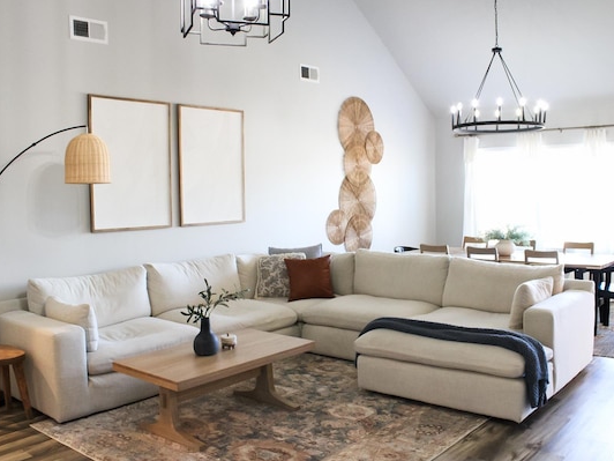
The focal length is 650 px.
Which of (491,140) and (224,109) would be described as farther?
(491,140)

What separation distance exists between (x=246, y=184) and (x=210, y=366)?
9.77 feet

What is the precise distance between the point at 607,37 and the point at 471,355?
445 cm

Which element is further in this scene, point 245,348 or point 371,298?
point 371,298

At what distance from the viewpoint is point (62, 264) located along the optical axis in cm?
504

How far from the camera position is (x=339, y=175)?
7537 mm

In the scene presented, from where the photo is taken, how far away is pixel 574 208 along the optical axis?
7.93m

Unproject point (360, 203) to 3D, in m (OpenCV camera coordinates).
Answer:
(0.65, -0.32, 7.81)

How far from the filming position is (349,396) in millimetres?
4384

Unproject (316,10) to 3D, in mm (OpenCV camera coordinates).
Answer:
(108, -2405, 7072)

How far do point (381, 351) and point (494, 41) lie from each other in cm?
450

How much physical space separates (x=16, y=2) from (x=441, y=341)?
3829 millimetres

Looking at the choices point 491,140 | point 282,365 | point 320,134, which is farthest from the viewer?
point 491,140

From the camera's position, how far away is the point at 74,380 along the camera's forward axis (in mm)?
3991

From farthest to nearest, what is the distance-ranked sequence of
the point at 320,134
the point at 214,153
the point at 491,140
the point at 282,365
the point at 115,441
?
the point at 491,140 → the point at 320,134 → the point at 214,153 → the point at 282,365 → the point at 115,441

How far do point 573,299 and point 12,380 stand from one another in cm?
392

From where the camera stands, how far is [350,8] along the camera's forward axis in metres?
7.53

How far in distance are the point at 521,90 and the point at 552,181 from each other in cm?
121

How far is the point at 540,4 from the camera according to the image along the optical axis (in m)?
6.49

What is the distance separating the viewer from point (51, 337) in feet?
12.9

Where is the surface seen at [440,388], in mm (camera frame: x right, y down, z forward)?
(841, 997, 4064)

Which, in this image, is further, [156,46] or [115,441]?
[156,46]

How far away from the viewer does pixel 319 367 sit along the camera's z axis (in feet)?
16.8
